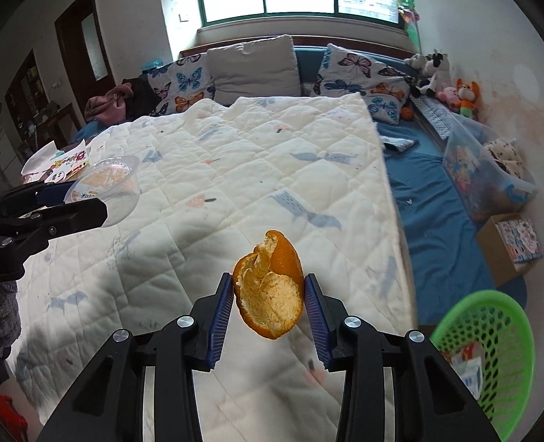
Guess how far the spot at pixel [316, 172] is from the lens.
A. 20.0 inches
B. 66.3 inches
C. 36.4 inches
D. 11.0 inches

D

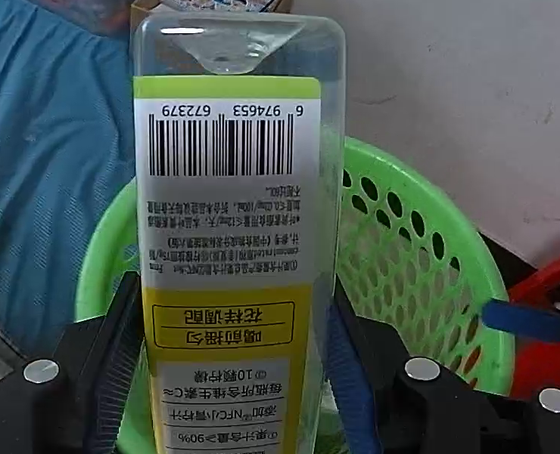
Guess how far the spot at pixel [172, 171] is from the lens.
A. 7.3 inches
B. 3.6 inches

B

